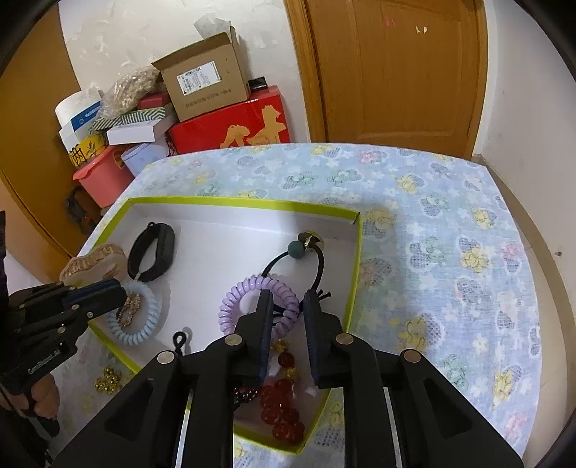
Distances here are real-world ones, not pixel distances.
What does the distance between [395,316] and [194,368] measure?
122 millimetres

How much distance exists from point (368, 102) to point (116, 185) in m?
1.022

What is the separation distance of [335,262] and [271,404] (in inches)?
4.21

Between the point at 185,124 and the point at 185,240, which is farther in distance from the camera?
the point at 185,124

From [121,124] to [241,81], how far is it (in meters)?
0.429

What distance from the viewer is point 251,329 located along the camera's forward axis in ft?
0.280

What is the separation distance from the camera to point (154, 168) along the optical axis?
350 millimetres

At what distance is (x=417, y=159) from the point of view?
221 millimetres

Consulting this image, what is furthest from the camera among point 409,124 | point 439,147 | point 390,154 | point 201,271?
point 439,147

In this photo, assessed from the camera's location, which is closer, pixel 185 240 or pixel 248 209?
pixel 248 209

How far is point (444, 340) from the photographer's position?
0.107m

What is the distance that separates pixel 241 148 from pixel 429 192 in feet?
0.843

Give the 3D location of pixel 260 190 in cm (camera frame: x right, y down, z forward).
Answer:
(-2.8, -5.5, 23.1)

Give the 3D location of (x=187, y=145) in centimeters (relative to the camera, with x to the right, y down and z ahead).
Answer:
(-34.6, -33.3, 66.3)

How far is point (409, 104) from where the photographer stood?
68.6cm

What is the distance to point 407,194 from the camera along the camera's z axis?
0.191 meters

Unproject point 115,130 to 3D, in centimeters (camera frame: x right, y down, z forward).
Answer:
(-55.9, -36.2, 48.7)

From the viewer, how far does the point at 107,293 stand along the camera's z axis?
5.02 inches

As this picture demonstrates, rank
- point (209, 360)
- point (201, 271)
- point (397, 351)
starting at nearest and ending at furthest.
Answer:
point (209, 360)
point (397, 351)
point (201, 271)

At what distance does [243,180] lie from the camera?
0.248m

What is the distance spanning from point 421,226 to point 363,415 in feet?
0.548

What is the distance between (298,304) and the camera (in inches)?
5.23
